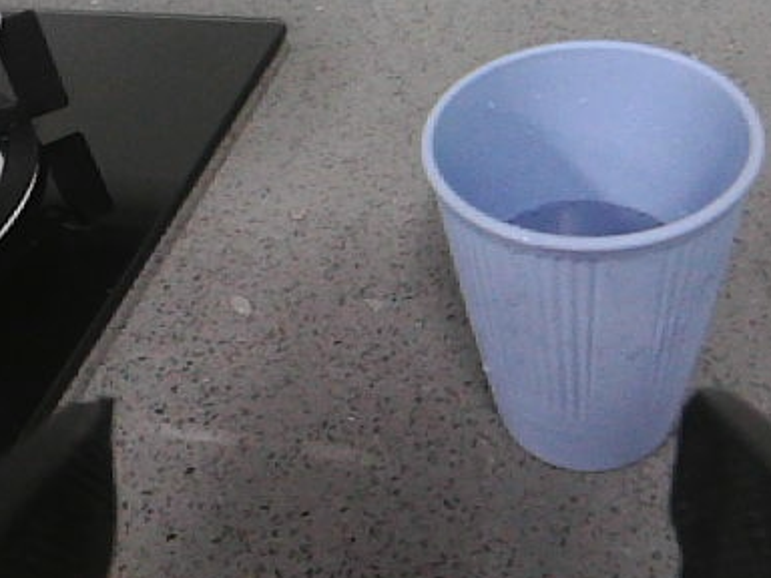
Which border of the frame, left or right, lies nearest the pale blue ribbed cup?

right

Suppose a toy car drives from the pale blue ribbed cup straight to the photo's right side. Does it have to cross the middle of the photo?

no

